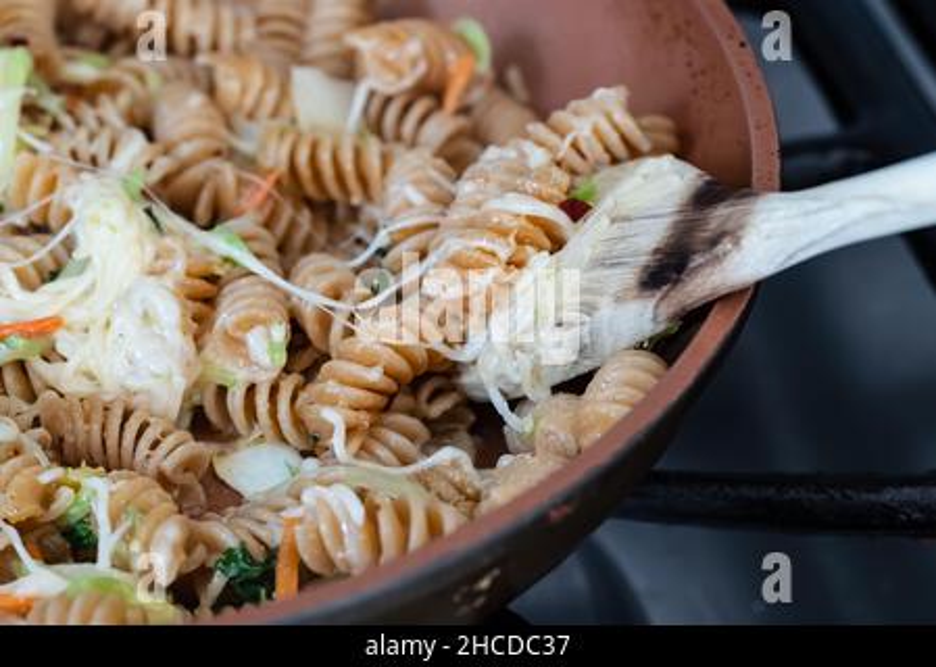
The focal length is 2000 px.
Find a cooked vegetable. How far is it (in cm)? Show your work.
Position in the image: (257, 467)
Endpoints: (217, 474), (301, 461)
Apparent size = sqrt((301 - 217)**2 + (474 - 461)**2) = 85 px
Physical size ~ 1.8 cm
Depth = focal length * physical size / apparent size = 2000 * 1.8 / 85 = 42.4 cm
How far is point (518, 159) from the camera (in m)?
0.444
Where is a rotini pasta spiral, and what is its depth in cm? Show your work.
Position in the image: (126, 440)
Endpoints: (38, 409), (205, 472)
Apparent size = sqrt((205 - 38)**2 + (472 - 409)**2) = 178 px
Physical size ~ 3.8 cm
Depth = focal length * physical size / apparent size = 2000 * 3.8 / 178 = 42.7 cm
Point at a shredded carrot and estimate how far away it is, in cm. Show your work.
Position in the image: (288, 563)
Endpoints: (284, 599), (290, 520)
Apparent size = sqrt((290 - 284)**2 + (599 - 520)**2) = 79 px
Physical size ~ 1.5 cm
Depth = focal length * physical size / apparent size = 2000 * 1.5 / 79 = 38.0 cm
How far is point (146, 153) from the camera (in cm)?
46.6
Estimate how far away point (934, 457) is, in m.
0.499
